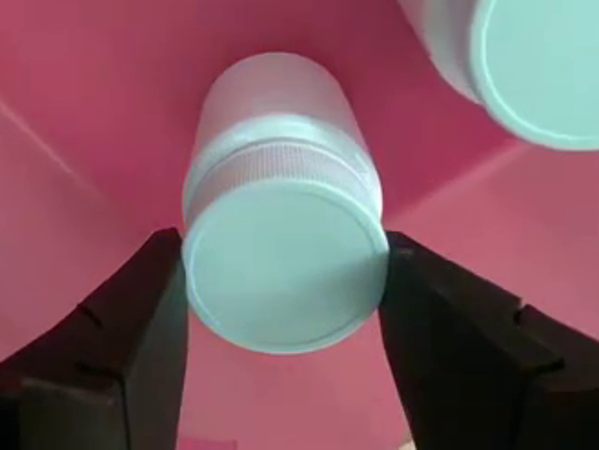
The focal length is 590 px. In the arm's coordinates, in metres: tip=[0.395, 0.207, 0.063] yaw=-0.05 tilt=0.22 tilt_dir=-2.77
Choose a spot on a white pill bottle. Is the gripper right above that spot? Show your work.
White pill bottle: pixel (277, 179)
Where the gripper would land: (289, 250)
Offset right in the image ≈ -0.002 m
Offset up in the image ≈ 0.018 m
Image right, in the arm's axes = (cos(yaw), sin(yaw)) = (cos(-0.05), sin(-0.05)) = (0.999, -0.050)
Image up, in the arm's axes = (-sin(yaw), cos(yaw)) = (0.050, 0.999)
Move = offset right * image right + offset up * image up = -0.002 * (0.999, -0.050) + 0.018 * (0.050, 0.999) = (-0.001, 0.018) m
New position = tip + move = (0.395, 0.207) + (-0.001, 0.018) = (0.394, 0.225) m
Distance to move = sqrt((-0.001)^2 + 0.018^2) = 0.018 m
Lined up (within 0.02 m)? 0.018 < 0.02, so yes
